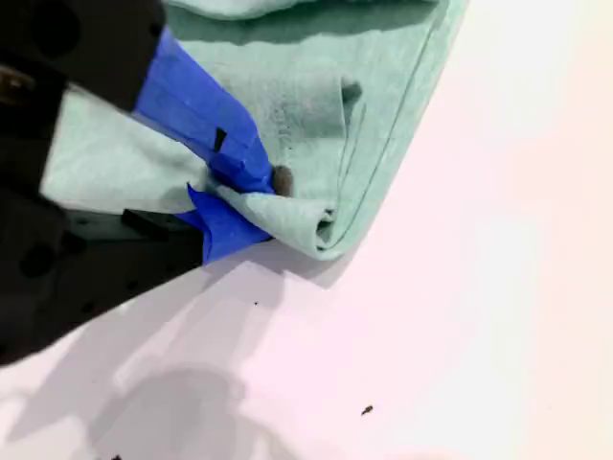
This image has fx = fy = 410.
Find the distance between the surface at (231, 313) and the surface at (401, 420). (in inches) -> My estimate is 2.5 in.
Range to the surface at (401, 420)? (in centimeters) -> The camera is 11.3 cm from the surface at (401, 420).
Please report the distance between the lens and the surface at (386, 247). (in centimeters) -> Maybe 13.9 cm.
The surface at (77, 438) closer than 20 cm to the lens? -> Yep.
